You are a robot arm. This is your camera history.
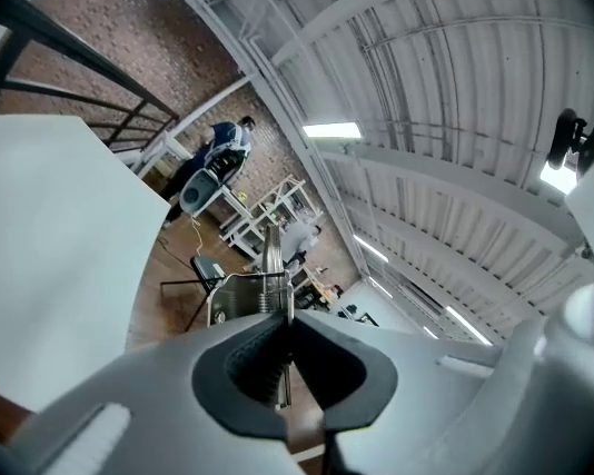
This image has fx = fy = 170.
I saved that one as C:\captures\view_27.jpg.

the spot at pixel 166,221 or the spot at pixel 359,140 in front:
the spot at pixel 166,221
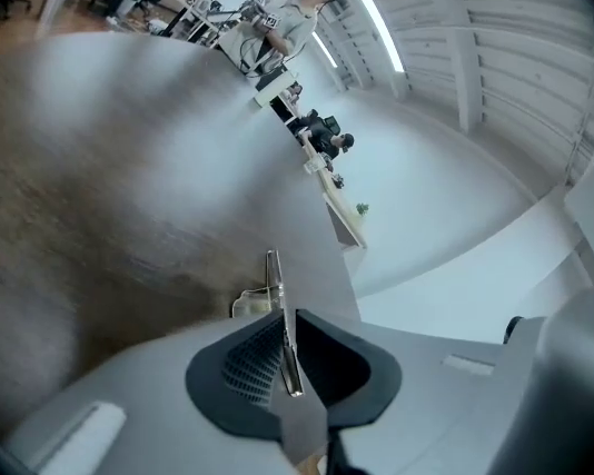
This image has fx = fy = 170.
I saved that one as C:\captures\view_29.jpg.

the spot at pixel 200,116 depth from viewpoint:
0.21 m
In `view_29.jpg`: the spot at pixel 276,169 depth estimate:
0.41 m
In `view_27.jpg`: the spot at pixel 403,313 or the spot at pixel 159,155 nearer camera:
the spot at pixel 159,155
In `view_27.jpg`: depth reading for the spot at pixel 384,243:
4.81 m
